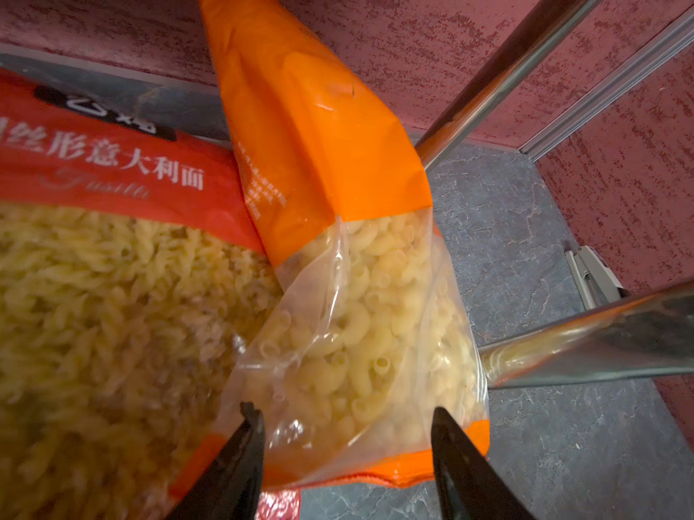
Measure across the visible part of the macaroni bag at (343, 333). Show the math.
Real size: about 17.5 cm
Edges: (343, 481), (345, 66)
Apparent size = sqrt((345 - 343)^2 + (481 - 66)^2) = 415 px
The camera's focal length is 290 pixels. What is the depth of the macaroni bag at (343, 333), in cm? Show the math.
Depth = focal length * real size / apparent size = 290 * 17.5 / 415 = 12.2 cm
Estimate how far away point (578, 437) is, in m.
0.351
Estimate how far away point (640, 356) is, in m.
0.130
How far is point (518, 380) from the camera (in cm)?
17.7
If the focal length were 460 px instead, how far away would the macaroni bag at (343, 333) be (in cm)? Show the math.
Depth = focal length * real size / apparent size = 460 * 17.5 / 415 = 19.4 cm
